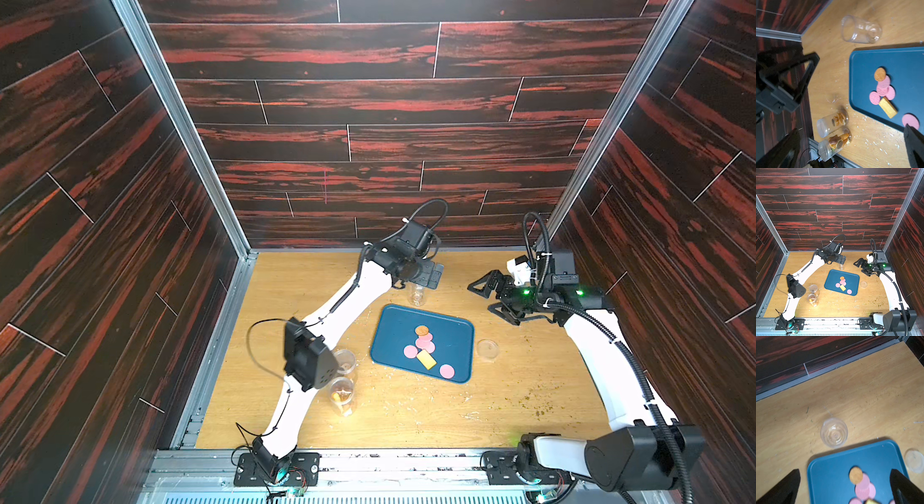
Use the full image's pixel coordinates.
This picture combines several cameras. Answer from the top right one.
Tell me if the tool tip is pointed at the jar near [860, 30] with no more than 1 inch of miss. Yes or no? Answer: no
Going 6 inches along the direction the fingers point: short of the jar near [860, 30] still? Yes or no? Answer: yes
